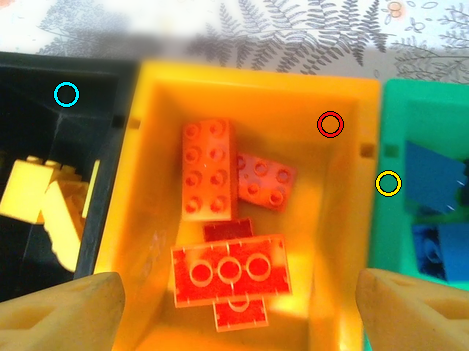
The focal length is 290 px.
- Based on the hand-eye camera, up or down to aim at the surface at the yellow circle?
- up
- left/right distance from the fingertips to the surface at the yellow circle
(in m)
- right by 0.064 metres
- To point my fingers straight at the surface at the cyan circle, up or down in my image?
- up
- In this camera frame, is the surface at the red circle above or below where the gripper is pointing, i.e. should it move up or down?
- up
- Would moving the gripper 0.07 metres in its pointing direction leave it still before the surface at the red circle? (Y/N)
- Y
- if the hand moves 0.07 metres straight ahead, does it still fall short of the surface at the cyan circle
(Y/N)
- Y
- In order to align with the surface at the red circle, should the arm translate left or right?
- right
